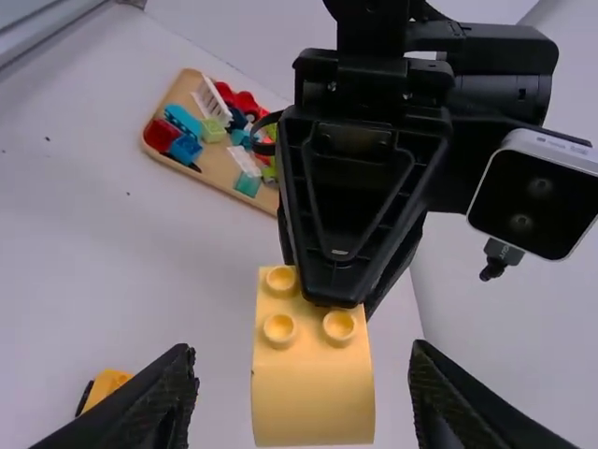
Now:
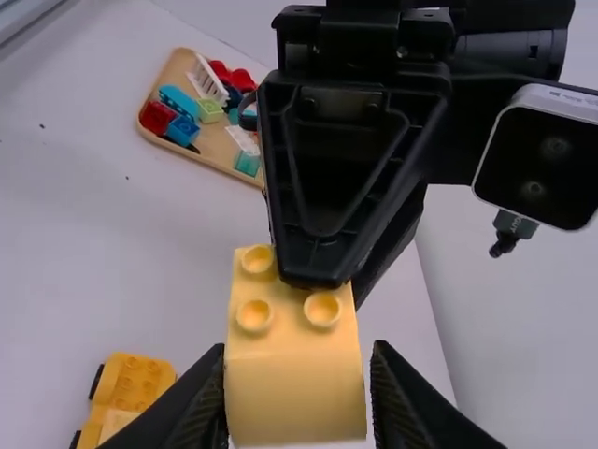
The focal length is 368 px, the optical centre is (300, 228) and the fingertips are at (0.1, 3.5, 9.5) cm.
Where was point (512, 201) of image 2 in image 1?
[501, 231]
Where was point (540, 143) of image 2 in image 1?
[527, 182]
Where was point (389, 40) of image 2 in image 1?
[396, 84]
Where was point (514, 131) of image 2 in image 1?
[504, 170]
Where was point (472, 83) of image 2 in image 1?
[469, 123]
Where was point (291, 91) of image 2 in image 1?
[310, 126]
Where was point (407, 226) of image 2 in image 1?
[408, 251]
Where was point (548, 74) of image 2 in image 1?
[535, 115]
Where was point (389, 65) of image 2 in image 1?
[397, 108]
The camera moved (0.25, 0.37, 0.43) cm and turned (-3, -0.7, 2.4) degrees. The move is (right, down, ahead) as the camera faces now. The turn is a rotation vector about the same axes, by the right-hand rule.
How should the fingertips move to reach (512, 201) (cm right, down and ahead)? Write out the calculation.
In image 1: (501, 231)
Lens distortion: small
Without the rotation = (501, 231) rotated by (3, 0.7, -2.4) degrees = (507, 203)
Shift in x = 507 − 512 = -5 px, too small to triangulate
Estimated depth ≈ 14.5 cm
Right of the camera ≈ 8.5 cm
Down from the camera ≈ -1.1 cm
From the fingertips = (right, down, depth) − fingertips = (8.5, -1.1, 14.5) − (0.1, 3.5, 9.5) = (8.4, -4.6, 5.0) cm
Would closing now pinch that exact spot? no
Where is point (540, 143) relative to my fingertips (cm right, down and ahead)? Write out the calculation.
In image 1: (527, 182)
Lens distortion: small
Without the rotation = (527, 182) rotated by (3, 0.7, -2.4) degrees = (533, 152)
Shift in y = 152 − 143 = 9 px, too small to triangulate
Estimated depth ≈ 12.9 cm
Right of the camera = (x − centre x) × depth / focal length = (540 − 300) × 12.9 / 368 = 8.4 cm
Down from the camera = (y − centre y) × depth / focal length = (143 − 228) × 12.9 / 368 = -3.0 cm
From the fingertips = (right, down, depth) − fingertips = (8.4, -3.0, 12.9) − (0.1, 3.5, 9.5) = (8.3, -6.5, 3.4) cm
Would closing now pinch that exact spot? no
